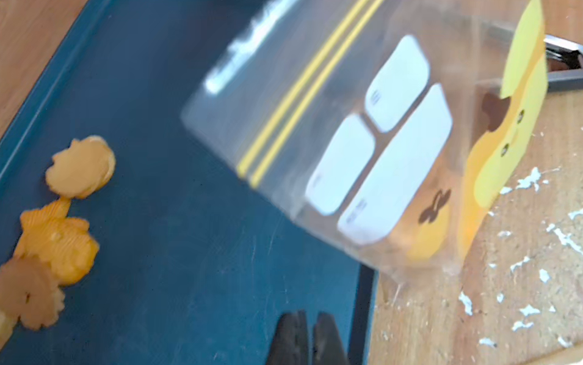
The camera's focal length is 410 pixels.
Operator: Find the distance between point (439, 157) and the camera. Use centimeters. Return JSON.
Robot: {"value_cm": 15.8}
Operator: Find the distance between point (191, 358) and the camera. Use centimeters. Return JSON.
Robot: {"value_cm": 25.0}
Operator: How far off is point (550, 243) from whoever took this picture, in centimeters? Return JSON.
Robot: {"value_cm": 25.3}
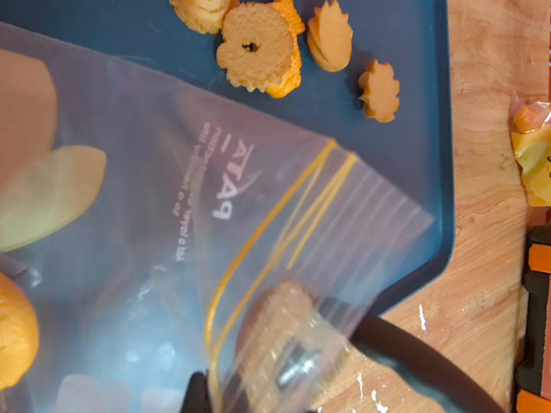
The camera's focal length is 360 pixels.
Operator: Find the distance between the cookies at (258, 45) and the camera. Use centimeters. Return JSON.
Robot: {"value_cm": 19.3}
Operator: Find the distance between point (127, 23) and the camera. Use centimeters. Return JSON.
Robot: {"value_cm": 16.1}
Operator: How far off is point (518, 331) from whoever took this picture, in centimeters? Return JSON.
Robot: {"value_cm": 57.7}
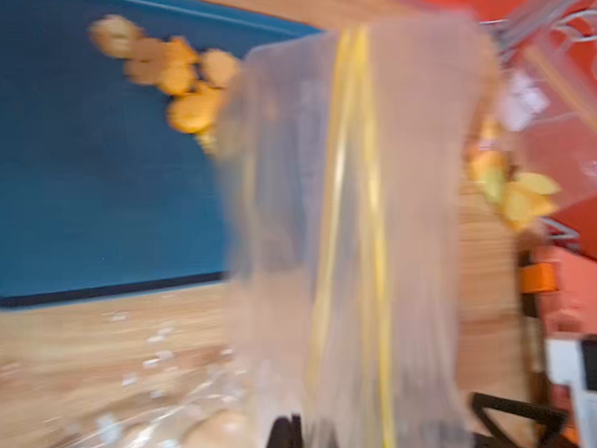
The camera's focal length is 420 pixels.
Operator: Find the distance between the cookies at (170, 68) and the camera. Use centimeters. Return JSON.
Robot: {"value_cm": 37.2}
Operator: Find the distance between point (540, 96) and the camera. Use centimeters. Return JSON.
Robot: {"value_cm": 48.8}
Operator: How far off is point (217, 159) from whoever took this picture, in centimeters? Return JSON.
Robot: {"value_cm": 39.7}
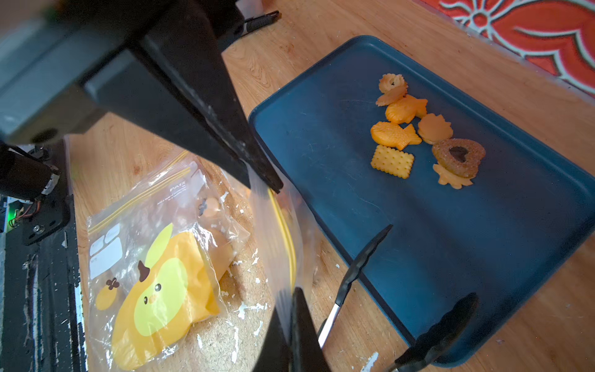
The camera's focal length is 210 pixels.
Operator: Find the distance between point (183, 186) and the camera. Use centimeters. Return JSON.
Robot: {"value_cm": 32.3}
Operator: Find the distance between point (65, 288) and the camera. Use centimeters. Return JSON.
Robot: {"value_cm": 30.0}
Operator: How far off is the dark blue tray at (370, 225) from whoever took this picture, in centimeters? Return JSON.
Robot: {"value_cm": 25.8}
